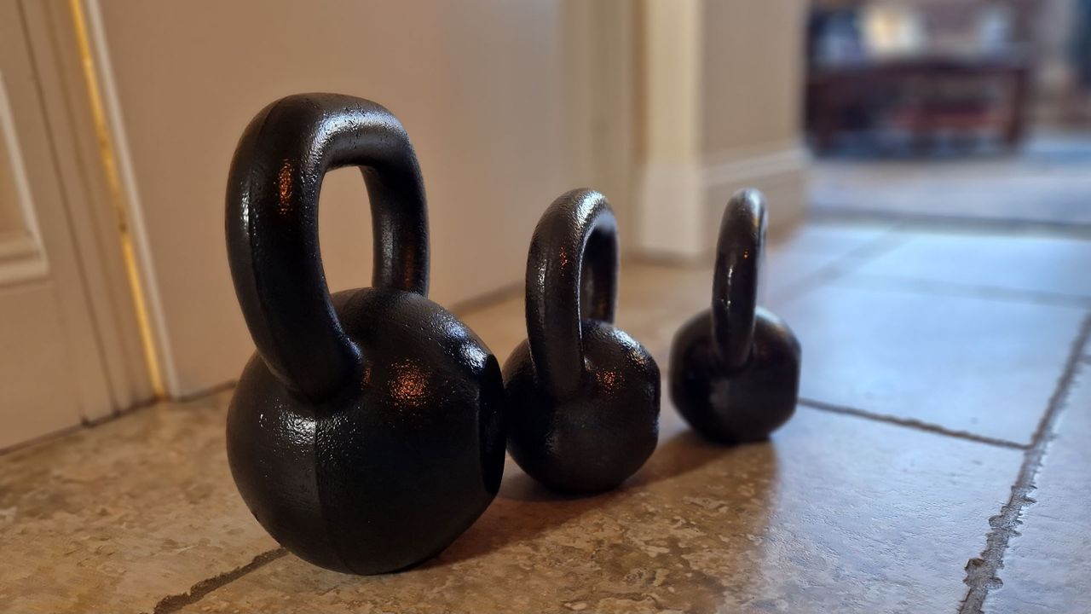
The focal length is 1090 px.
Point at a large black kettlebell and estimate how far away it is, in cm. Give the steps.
Pixel: (351, 360)
Edges: (303, 97), (394, 570)
Apparent span = √((394 - 303)² + (570 - 97)²) = 482 px
Physical span ≈ 22.5 cm
Distance = focal length × physical span / apparent span = 1090 × 22.5 / 482 = 50.9 cm
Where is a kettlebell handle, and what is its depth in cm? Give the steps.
Pixel: (292, 229)
Edges: (295, 391), (336, 94)
Apparent span = √((336 - 295)² + (391 - 94)²) = 300 px
Physical span ≈ 13.2 cm
Distance = focal length × physical span / apparent span = 1090 × 13.2 / 300 = 48.0 cm
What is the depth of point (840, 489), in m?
0.635
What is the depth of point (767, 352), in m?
0.659
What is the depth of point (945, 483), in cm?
63.9
